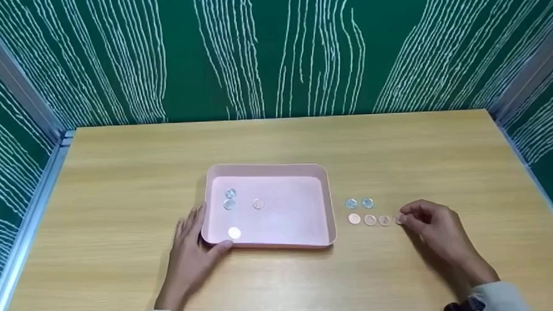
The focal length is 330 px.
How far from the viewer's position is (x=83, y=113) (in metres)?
0.826

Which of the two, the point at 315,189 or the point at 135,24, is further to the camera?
the point at 315,189

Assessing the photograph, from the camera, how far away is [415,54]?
2.539 feet

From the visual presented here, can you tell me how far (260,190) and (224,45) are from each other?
33.2 cm

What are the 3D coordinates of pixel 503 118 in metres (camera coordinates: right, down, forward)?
(0.587, -0.099, 0.945)

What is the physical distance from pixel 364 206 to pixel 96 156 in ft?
2.160

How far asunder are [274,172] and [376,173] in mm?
226

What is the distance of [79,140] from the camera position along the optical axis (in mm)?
829

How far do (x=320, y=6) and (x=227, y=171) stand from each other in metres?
0.402

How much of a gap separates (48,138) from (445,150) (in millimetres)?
1025

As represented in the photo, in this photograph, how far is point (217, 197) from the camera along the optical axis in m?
0.746

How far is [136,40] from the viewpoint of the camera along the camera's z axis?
0.660 m

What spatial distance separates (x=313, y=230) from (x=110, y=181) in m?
0.477

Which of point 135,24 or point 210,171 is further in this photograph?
point 210,171

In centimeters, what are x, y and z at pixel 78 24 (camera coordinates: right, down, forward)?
(-40.6, -26.8, 61.1)

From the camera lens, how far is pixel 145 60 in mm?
703

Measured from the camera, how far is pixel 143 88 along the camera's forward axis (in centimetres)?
77.4

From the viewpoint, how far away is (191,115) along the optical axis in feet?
2.885

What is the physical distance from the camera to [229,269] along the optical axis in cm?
65.7

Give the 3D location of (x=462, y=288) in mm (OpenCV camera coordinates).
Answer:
(332, 238, 667)
